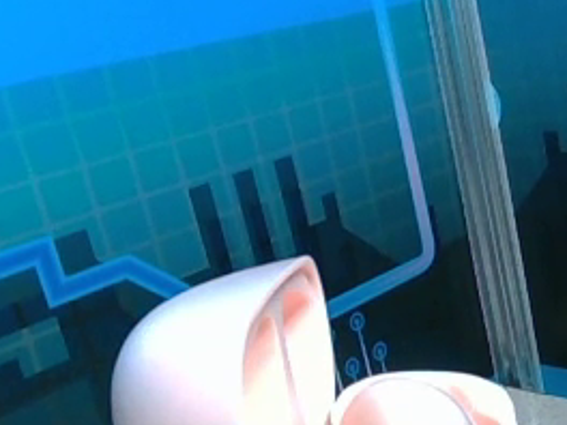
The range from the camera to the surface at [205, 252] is 69.7 cm.
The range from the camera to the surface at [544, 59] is 77.9 cm.
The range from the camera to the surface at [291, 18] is 74.4 cm.
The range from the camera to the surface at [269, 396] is 7.7 cm.
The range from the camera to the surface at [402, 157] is 82.3 cm.
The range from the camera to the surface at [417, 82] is 83.3 cm.
